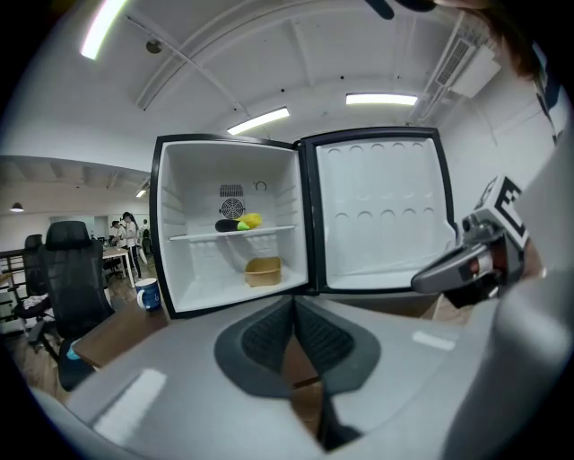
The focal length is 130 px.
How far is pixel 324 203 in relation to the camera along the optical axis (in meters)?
0.348

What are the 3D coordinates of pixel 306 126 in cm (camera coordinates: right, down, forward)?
(45.3, -266.1, 297.1)

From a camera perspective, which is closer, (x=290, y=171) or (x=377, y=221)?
(x=377, y=221)

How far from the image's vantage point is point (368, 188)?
0.320 meters

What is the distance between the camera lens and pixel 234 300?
32.3 centimetres

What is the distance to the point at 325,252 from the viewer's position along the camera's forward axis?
36.1 cm

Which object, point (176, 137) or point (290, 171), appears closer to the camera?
point (176, 137)

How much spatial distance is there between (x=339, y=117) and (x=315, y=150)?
371.6 centimetres

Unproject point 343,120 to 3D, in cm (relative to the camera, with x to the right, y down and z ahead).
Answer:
(138.3, -276.9, 275.8)

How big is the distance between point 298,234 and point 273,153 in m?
0.274

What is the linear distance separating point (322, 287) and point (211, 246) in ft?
1.420

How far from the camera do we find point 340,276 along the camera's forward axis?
1.163ft

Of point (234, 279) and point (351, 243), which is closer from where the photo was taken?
point (351, 243)

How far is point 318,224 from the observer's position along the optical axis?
14.19 inches

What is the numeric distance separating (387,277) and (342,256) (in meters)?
0.135

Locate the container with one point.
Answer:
(262, 270)

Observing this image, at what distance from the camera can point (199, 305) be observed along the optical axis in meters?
0.288

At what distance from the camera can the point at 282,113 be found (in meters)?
2.122
